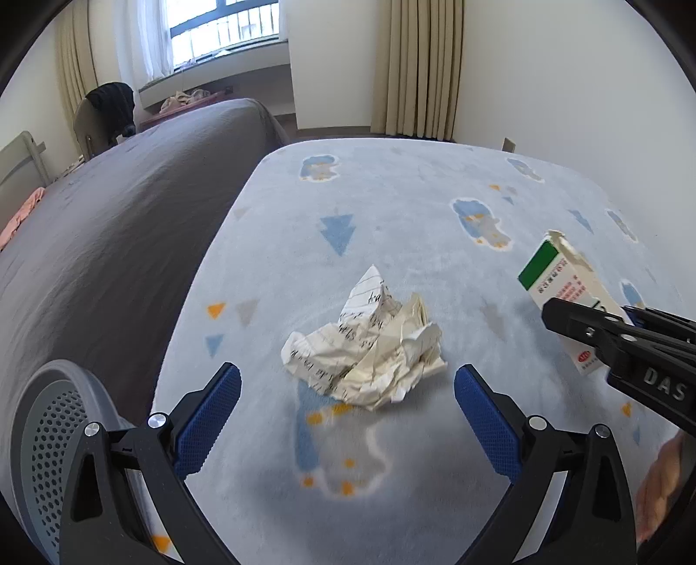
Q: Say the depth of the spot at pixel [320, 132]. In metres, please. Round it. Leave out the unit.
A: 1.62
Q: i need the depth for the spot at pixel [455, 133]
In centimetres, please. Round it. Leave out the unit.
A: 143
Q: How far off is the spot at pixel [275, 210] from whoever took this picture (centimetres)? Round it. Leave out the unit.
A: 26
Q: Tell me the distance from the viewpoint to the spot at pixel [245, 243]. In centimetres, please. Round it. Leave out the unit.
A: 23
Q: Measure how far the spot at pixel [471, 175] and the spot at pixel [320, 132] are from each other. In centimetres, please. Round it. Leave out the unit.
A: 166
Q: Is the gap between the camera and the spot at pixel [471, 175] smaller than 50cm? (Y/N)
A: Y
